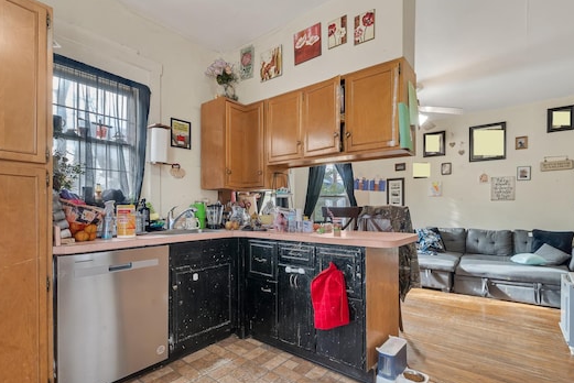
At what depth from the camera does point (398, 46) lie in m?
2.27

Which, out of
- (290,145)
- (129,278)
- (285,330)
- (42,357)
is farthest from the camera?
(290,145)

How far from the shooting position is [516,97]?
172 inches

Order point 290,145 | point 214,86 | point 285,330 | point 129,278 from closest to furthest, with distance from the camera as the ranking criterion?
1. point 129,278
2. point 285,330
3. point 290,145
4. point 214,86

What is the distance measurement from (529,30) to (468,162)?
2.50m

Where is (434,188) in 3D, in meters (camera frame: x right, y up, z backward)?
(2.70, 0.03, -5.25)

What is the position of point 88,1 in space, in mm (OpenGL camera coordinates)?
(-1607, 1528, -2410)

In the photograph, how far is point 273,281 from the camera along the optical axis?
2.24 meters

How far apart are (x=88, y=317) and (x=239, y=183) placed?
1761 millimetres

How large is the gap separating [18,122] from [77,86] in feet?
3.29

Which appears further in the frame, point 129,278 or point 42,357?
point 129,278

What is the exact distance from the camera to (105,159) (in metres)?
2.41

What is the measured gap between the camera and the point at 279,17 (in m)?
2.85

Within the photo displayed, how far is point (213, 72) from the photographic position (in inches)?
126

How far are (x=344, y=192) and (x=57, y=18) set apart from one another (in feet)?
13.6

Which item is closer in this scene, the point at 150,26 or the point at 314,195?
the point at 150,26

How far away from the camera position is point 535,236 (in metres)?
4.15

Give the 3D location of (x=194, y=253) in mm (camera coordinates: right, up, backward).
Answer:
(-716, -486, -2177)

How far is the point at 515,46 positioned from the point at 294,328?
3.61 metres

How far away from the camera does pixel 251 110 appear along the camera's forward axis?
315cm

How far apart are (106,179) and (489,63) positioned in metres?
4.27

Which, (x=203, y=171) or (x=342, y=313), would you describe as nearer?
(x=342, y=313)

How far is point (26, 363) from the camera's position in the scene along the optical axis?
1406 millimetres
